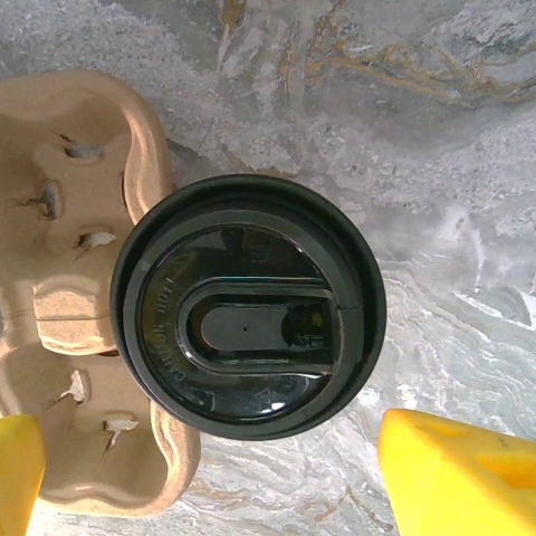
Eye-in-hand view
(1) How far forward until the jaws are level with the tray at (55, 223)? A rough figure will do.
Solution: Roughly 16 centimeters
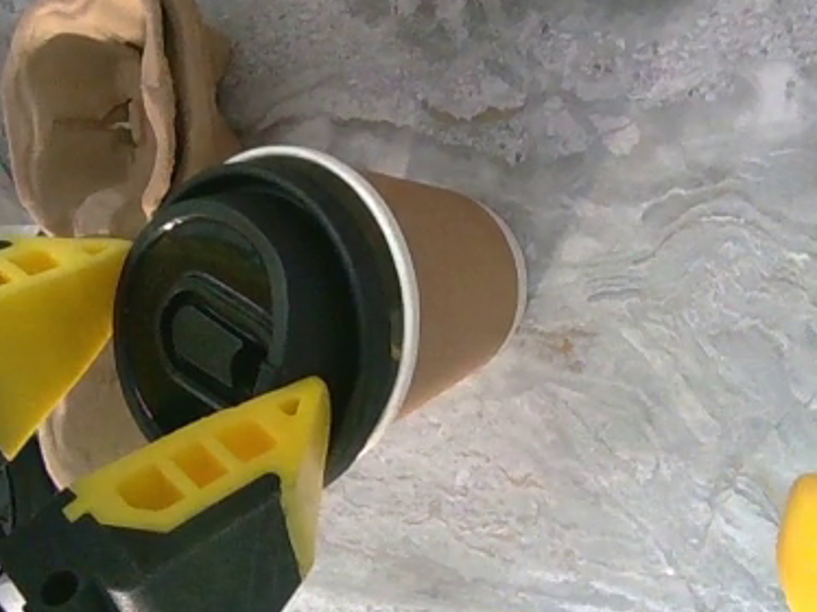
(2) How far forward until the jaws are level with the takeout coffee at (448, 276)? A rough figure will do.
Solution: Roughly 13 centimeters
